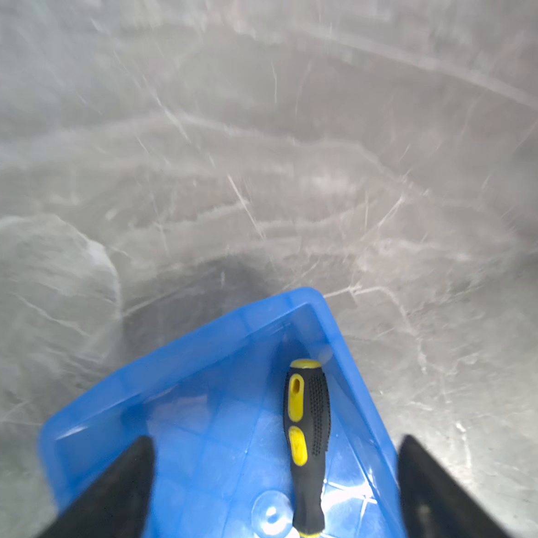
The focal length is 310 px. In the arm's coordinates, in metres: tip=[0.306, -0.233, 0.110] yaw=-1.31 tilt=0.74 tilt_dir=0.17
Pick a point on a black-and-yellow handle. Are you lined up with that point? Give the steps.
Black-and-yellow handle: pixel (306, 403)
Going straight down, the gripper lands at: (261, 414)
Offset right in the picture ≈ 0.022 m
Offset up in the picture ≈ 0.008 m
Picture right, in the arm's axes = (cos(yaw), sin(yaw)) = (cos(-1.31), sin(-1.31)) = (0.258, -0.966)
Picture up, in the arm's axes = (-sin(yaw), cos(yaw)) = (0.966, 0.258)
Move = offset right × picture right + offset up × picture up = 0.022 × (0.258, -0.966) + 0.008 × (0.966, 0.258) = (0.013, -0.019) m
Goal = tip + move = (0.306, -0.233) + (0.013, -0.019) = (0.319, -0.252) m
Distance to move = √(0.013² + (-0.019)²) = 0.023 m
Lined up (within 0.02 m)? 0.023 ≥ 0.02, so no
